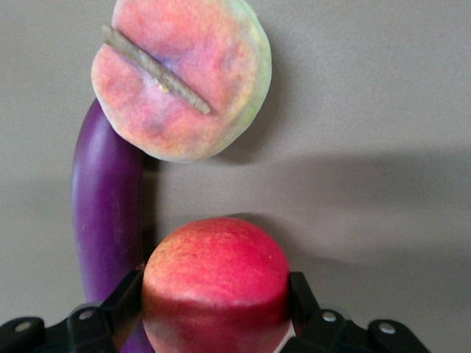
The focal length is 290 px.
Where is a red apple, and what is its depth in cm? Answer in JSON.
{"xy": [215, 287], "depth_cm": 12.3}
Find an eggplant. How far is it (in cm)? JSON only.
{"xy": [108, 165], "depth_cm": 15.7}
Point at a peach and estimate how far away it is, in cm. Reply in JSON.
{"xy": [211, 42], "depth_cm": 10.2}
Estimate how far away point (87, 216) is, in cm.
16.1
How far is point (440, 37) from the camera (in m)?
0.139
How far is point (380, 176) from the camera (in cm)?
15.6
